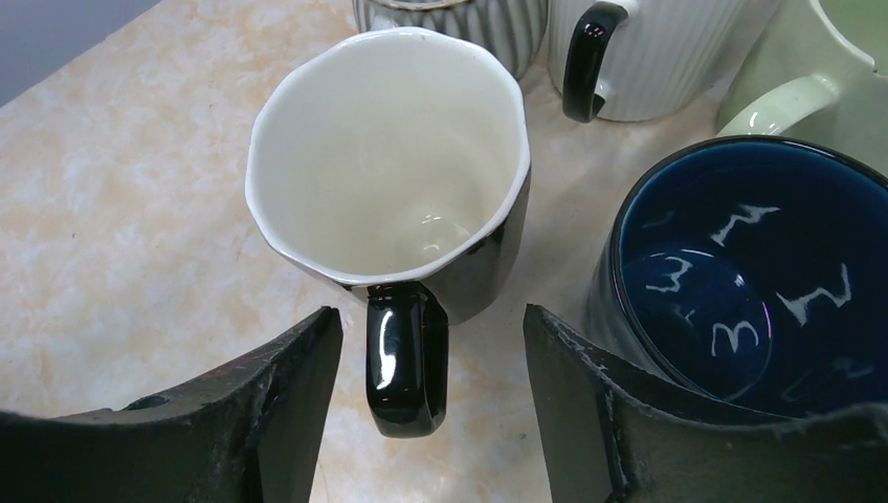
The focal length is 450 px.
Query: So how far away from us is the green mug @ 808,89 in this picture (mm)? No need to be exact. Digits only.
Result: 153
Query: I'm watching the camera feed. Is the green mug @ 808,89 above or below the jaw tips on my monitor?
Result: above
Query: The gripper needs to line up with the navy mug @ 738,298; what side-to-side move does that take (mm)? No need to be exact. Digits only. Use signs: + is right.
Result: 133
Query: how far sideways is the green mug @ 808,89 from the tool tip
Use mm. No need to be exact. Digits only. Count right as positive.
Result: 129
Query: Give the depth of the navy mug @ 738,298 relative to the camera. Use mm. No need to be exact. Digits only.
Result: 197
